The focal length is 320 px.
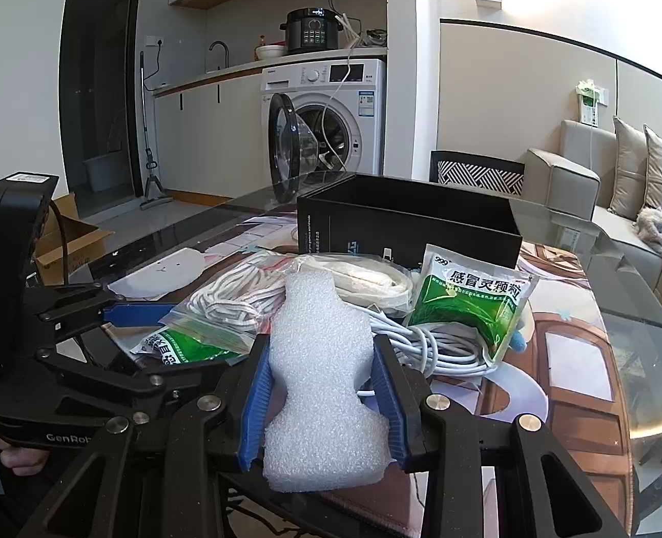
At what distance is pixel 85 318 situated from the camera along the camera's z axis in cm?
15.5

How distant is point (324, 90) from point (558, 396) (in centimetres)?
135.9

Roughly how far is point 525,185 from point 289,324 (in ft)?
5.094

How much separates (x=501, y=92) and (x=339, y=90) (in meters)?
0.897

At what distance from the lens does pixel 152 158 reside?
2029mm

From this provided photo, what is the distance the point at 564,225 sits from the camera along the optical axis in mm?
541

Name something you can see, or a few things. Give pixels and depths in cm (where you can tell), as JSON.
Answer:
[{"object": "coiled white cable", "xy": [435, 348]}, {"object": "washing machine", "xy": [348, 117], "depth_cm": 121.4}, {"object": "glass table", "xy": [656, 363]}, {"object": "sofa", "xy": [563, 184], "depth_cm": 74.8}]

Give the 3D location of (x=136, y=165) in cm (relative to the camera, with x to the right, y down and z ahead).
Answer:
(-147.8, -79.2, 197.2)

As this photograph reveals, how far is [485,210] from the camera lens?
11.45 inches

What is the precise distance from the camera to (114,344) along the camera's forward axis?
0.190 metres

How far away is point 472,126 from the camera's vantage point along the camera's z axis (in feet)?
4.792

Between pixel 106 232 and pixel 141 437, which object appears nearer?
pixel 141 437

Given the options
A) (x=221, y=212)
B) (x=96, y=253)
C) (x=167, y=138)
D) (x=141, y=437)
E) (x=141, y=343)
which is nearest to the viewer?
(x=141, y=437)

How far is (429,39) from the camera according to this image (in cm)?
112.1

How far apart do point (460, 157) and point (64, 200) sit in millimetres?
2025

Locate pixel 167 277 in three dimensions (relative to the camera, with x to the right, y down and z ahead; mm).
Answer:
(-161, 9, 281)

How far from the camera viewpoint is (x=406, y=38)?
98.1cm

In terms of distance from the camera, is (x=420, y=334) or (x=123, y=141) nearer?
(x=420, y=334)
